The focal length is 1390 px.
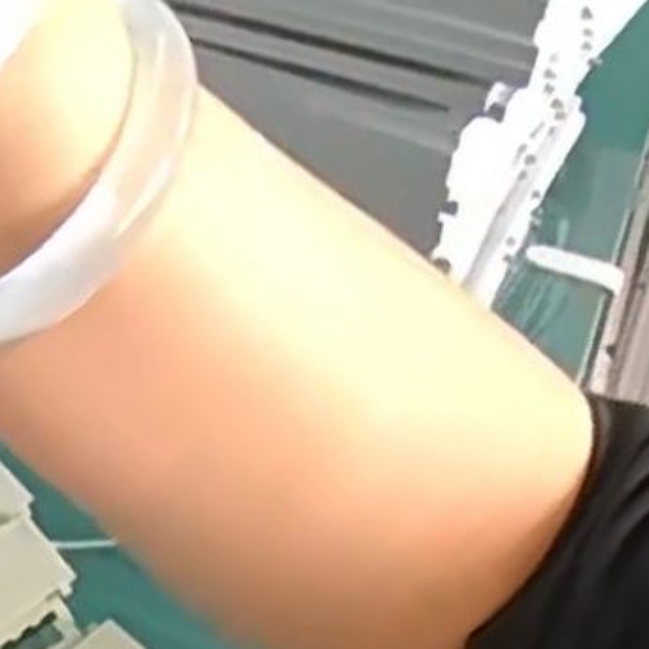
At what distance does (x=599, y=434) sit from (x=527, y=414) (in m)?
0.020

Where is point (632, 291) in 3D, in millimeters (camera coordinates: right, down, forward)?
(246, -25, 1132)

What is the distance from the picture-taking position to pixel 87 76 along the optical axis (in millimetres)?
214

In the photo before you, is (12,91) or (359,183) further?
(359,183)

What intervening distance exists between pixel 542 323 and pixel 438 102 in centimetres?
33.7

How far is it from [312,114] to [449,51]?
74 millimetres

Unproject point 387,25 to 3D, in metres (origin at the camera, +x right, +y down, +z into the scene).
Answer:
(0.026, -0.122, 0.586)

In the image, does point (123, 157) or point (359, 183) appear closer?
point (123, 157)

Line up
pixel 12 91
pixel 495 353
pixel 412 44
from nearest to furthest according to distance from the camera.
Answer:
pixel 12 91 → pixel 495 353 → pixel 412 44

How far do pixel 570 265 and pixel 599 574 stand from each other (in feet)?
2.042

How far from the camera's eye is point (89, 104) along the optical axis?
0.214 meters

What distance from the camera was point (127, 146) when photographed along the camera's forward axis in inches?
8.62

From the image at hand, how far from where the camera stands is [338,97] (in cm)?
61.3

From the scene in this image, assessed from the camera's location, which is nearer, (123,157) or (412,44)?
(123,157)

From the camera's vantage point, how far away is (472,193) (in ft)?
2.511

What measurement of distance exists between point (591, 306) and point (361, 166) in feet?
0.987

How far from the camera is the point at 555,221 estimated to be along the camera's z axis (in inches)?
49.58

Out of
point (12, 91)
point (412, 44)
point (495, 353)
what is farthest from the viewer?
point (412, 44)

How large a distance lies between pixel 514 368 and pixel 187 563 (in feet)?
0.280

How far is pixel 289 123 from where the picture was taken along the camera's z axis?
0.629 m

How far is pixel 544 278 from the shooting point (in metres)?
0.895

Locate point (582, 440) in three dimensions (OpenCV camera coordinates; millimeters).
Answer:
(58, 26, 315)

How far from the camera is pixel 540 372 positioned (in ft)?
1.060
